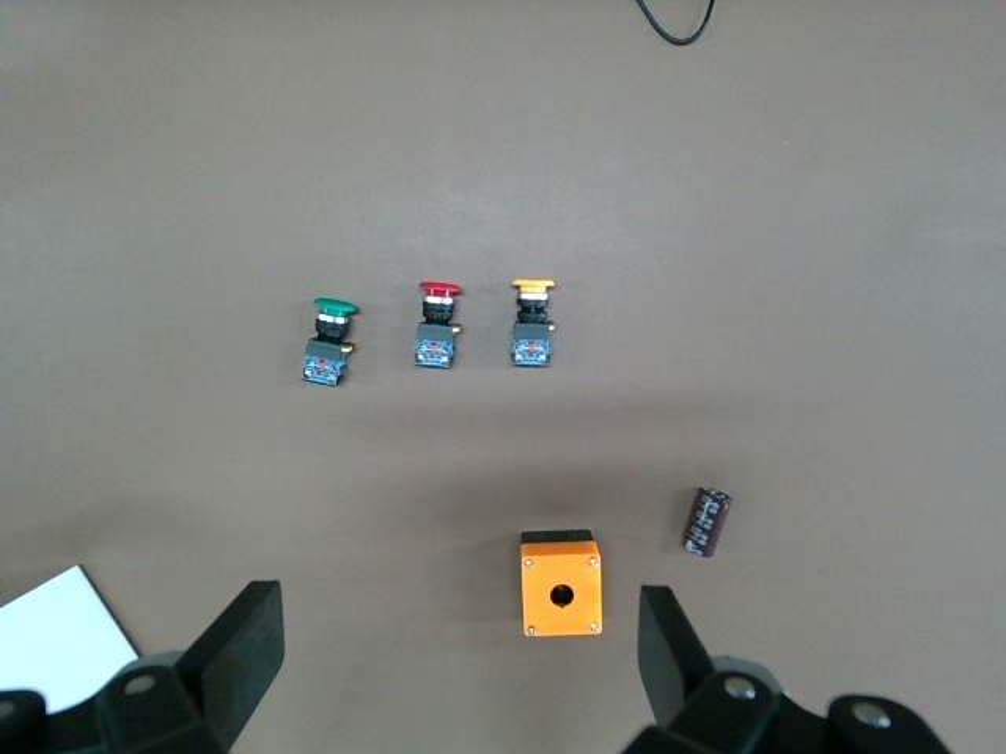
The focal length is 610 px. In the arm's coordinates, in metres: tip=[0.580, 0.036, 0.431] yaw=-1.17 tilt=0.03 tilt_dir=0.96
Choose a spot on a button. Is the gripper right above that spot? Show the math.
Button: at (327, 341)
Where the gripper would land: (500, 401)
Offset right in the picture ≈ -0.158 m
Offset up in the picture ≈ 0.062 m
Picture right, in the arm's axes = (cos(yaw), sin(yaw)) = (cos(-1.17), sin(-1.17)) = (0.390, -0.921)
Picture up, in the arm's axes = (-sin(yaw), cos(yaw)) = (0.921, 0.390)
Move = offset right × picture right + offset up × picture up = -0.158 × (0.390, -0.921) + 0.062 × (0.921, 0.390) = (-0.005, 0.170) m
Target = tip + move = (0.580, 0.036) + (-0.005, 0.170) = (0.575, 0.206) m
Distance to move = √((-0.005)² + 0.170²) = 0.170 m
Lined up (within 0.02 m)? 0.170 ≥ 0.02, so no
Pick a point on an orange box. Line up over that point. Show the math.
Orange box: at (561, 583)
Where the gripper would land: (500, 401)
Offset right in the picture ≈ 0.055 m
Offset up in the picture ≈ -0.161 m
Picture right, in the arm's axes = (cos(yaw), sin(yaw)) = (cos(-1.17), sin(-1.17)) = (0.390, -0.921)
Picture up, in the arm's axes = (-sin(yaw), cos(yaw)) = (0.921, 0.390)
Move = offset right × picture right + offset up × picture up = 0.055 × (0.390, -0.921) + (-0.161) × (0.921, 0.390) = (-0.127, -0.113) m
Target = tip + move = (0.580, 0.036) + (-0.127, -0.113) = (0.453, -0.077) m
Distance to move = √((-0.127)² + (-0.113)²) = 0.170 m
Lined up to begin with (within 0.02 m)? 0.170 ≥ 0.02, so no
